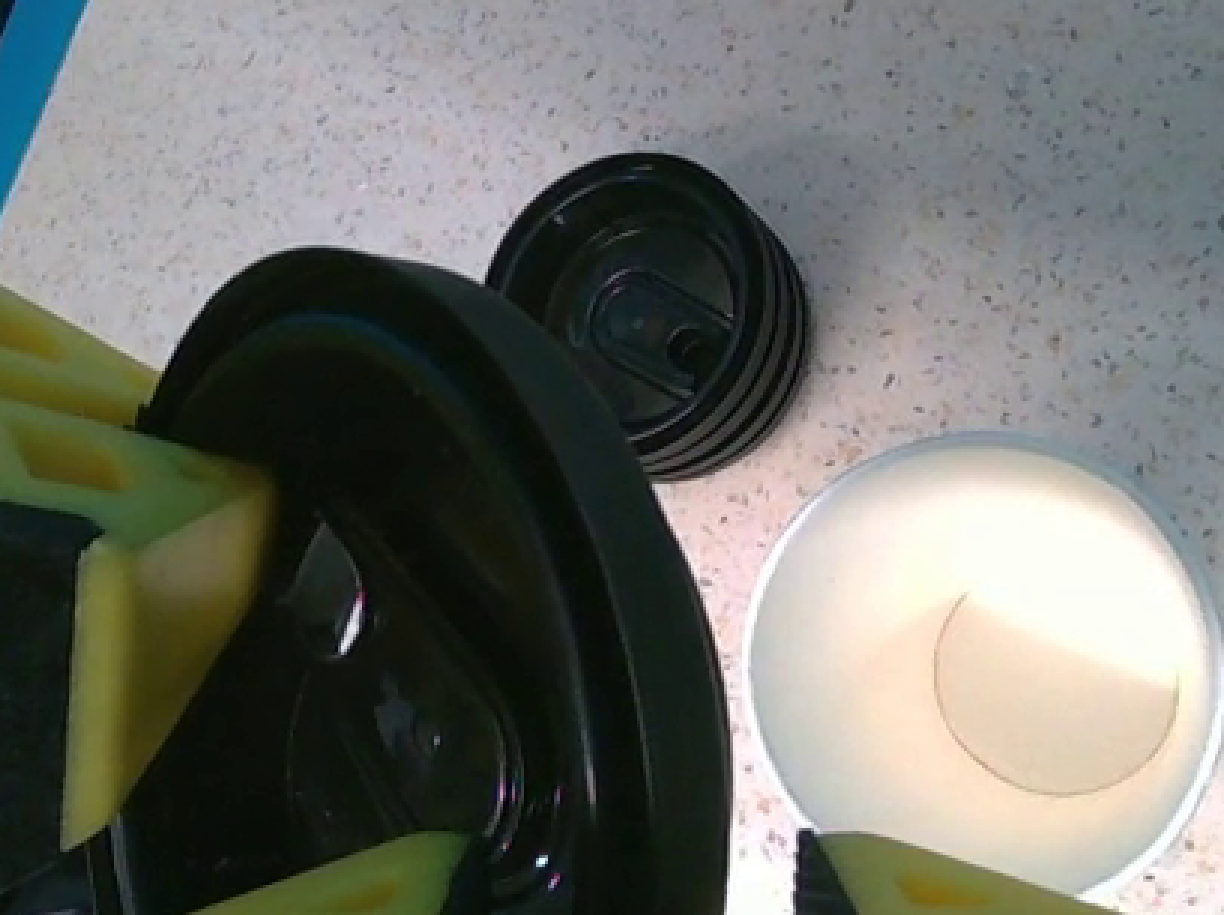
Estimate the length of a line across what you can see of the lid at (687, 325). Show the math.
True span: about 9.3 cm
Endpoints: (563, 180), (773, 425)
Apparent span = sqrt((773 - 563)^2 + (425 - 180)^2) = 323 px
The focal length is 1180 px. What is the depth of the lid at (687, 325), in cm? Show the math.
Distance = focal length * true span / apparent span = 1180 * 9.3 / 323 = 34.0 cm
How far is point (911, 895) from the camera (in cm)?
7.8
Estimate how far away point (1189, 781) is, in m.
0.195
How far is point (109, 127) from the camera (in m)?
0.545
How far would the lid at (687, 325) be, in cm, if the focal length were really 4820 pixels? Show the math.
Distance = focal length * true span / apparent span = 4820 * 9.3 / 323 = 138.8 cm
